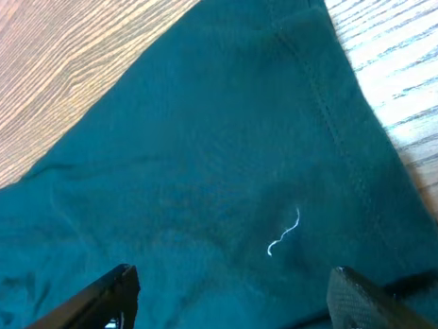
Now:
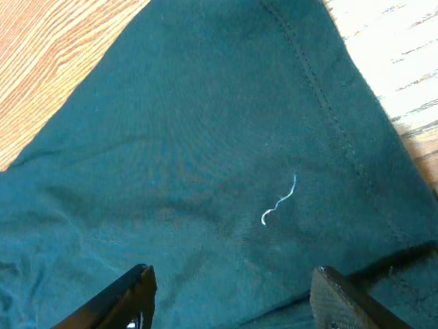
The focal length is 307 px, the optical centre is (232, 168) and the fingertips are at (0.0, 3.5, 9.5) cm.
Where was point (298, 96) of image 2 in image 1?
[311, 129]
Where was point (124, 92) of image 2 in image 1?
[139, 113]
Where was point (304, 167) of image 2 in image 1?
[311, 199]
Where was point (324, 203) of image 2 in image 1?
[330, 234]
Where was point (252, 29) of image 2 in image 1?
[269, 63]
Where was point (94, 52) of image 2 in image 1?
[108, 74]
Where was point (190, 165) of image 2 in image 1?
[200, 188]
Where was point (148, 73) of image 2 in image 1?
[164, 97]
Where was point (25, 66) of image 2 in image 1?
[38, 84]
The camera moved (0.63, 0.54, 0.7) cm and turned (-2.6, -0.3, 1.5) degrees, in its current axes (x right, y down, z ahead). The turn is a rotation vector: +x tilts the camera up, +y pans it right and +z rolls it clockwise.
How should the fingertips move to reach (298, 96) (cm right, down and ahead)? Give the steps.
In image 1: (311, 129)
Lens distortion: small, but the point shifts too little to triangulate reliably
Estimated depth: about 14.9 cm
Right of the camera = (x - centre x) * depth / focal length = (298 - 232) * 14.9 / 307 = 3.2 cm
Down from the camera = (y - centre y) * depth / focal length = (96 - 168) * 14.9 / 307 = -3.5 cm
Offset = (right, down, depth) - fingertips = (3.2, -3.5, 14.9) - (0.0, 3.5, 9.5) = (3.2, -7.0, 5.4) cm
Between the fingers? no
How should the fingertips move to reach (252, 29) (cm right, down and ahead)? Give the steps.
In image 1: (269, 63)
Lens distortion: small
Without the rotation = (269, 63) rotated by (2.6, 0.3, -1.5) degrees = (268, 46)
Shift in y = 46 - 29 = 17 px
Pixels from centre = 46 - 168 = -122 px
Depth = (focal length * move down - pixels from centre * move ahead) / shift = (307 * 0.54 - (-122) * 0.7) / 17 = (165.78 - (-85.4)) / 17 = 251.18 / 17 = 14.8 cm
Right of the camera = (x - centre x) * depth / focal length = (252 - 232) * 14.8 / 307 = 1.0 cm
Down from the camera = (y - centre y) * depth / focal length = (29 - 168) * 14.8 / 307 = -6.7 cm
Offset = (right, down, depth) - fingertips = (1.0, -6.7, 14.8) - (0.0, 3.5, 9.5) = (1.0, -10.2, 5.3) cm
Between the fingers? no
